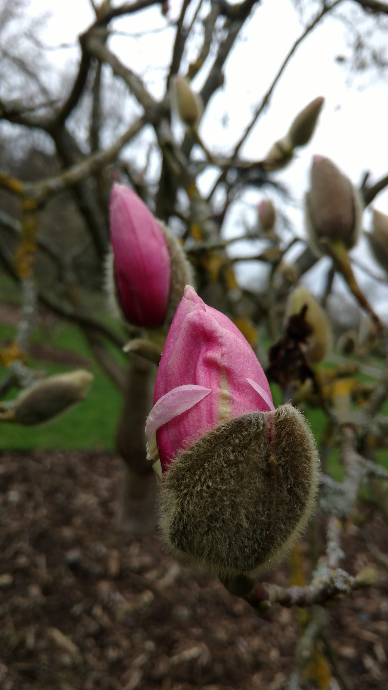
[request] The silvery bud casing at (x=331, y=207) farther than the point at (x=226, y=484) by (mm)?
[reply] 117
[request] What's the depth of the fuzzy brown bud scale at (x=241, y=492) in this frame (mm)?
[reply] 124
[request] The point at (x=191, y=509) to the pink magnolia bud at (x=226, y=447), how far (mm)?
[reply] 17
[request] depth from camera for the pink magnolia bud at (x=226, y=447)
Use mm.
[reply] 122
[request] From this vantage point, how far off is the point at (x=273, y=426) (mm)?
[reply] 126
